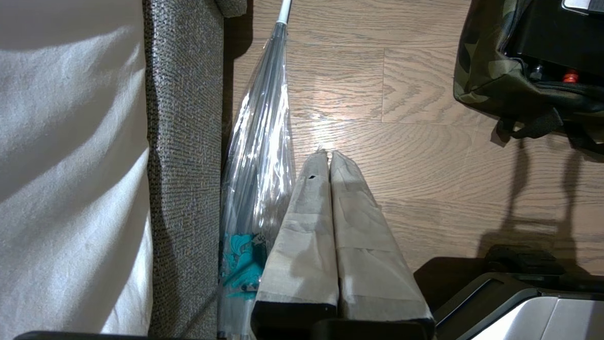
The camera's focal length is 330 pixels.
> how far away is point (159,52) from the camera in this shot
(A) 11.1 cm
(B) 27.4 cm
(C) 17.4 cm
B
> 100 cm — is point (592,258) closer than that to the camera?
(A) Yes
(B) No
A
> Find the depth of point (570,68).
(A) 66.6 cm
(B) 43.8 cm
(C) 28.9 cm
B
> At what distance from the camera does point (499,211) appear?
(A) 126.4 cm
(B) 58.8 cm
B
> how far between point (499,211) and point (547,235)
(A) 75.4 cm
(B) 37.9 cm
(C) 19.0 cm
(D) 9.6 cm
D
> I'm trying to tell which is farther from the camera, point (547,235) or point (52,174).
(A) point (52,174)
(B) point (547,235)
B
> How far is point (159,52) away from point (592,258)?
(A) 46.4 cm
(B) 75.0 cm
B
